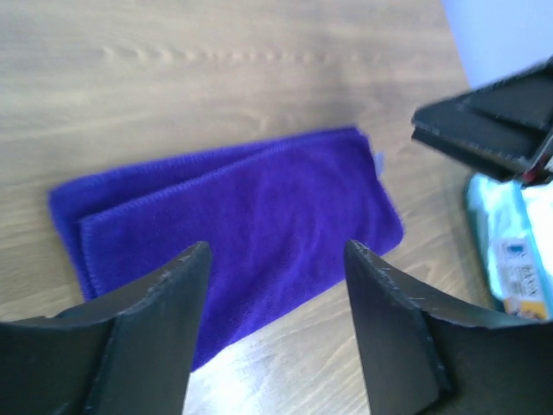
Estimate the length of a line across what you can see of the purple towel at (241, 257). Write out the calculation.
Real span ≈ 15.1 cm
Edges: (199, 152), (267, 323)
Span in the image = √((267 - 199)² + (323 - 152)²) = 184 px
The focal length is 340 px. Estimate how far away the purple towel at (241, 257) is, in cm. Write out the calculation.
Distance from the camera = focal length × real span / span in the image = 340 × 15.1 / 184 = 27.9 cm
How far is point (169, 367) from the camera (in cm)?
9.6
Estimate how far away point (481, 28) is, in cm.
60.4
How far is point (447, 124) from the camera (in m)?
0.240
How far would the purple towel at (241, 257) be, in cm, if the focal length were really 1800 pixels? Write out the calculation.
Distance from the camera = focal length × real span / span in the image = 1800 × 15.1 / 184 = 147.7 cm
